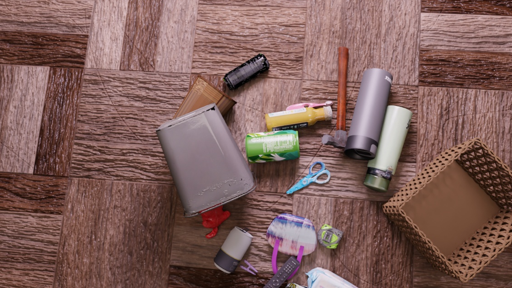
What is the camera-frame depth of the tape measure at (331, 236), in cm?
113.5
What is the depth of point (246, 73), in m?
1.184
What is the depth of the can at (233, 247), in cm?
113.6
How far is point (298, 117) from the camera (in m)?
1.153
